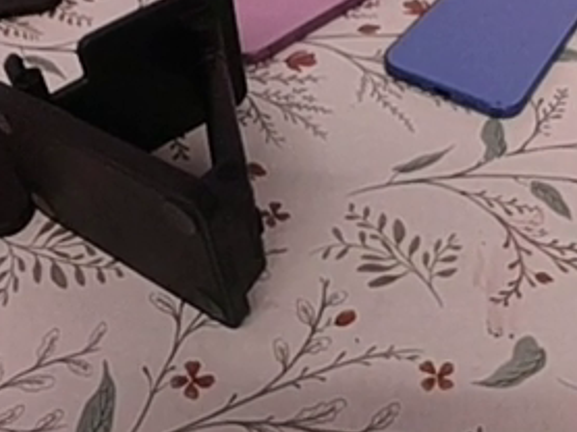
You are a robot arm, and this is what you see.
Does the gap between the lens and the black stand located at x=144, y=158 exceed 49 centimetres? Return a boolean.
false

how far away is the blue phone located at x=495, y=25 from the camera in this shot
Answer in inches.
13.3 inches

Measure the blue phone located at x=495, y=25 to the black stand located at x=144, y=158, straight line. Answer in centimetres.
20.8 centimetres

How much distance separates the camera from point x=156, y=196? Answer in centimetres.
20.6 centimetres

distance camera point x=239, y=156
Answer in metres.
0.239 metres

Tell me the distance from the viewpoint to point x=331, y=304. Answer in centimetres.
25.2 centimetres

